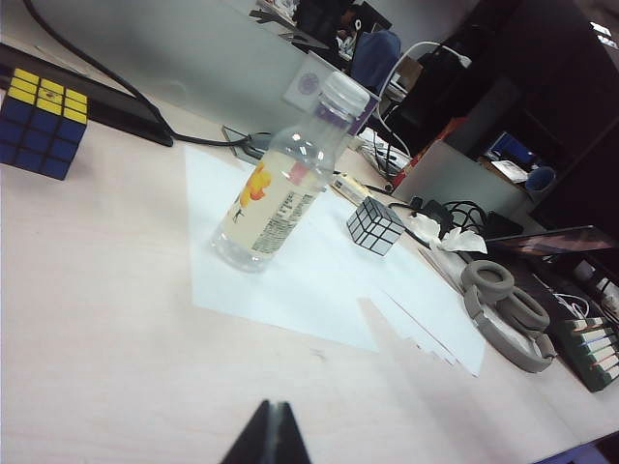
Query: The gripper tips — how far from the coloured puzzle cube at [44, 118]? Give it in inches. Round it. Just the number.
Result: 14
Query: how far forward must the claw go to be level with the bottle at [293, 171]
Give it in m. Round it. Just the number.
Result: 0.30
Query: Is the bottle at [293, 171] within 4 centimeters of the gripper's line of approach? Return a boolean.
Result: false
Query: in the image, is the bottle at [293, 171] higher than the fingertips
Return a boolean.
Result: true
